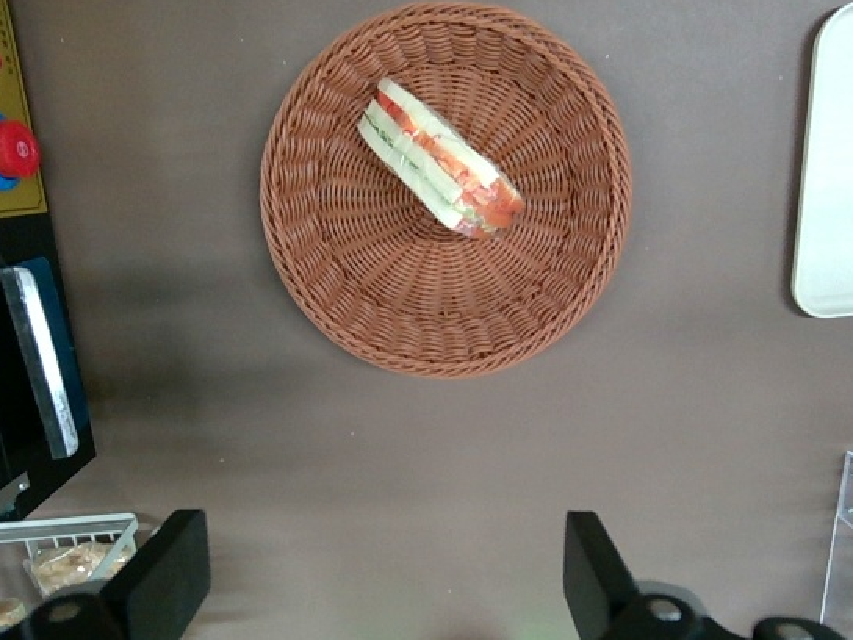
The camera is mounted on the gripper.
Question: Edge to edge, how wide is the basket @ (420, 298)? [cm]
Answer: Around 29.2 centimetres, I'd say.

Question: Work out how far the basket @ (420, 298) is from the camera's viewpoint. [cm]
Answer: Around 54.6 centimetres.

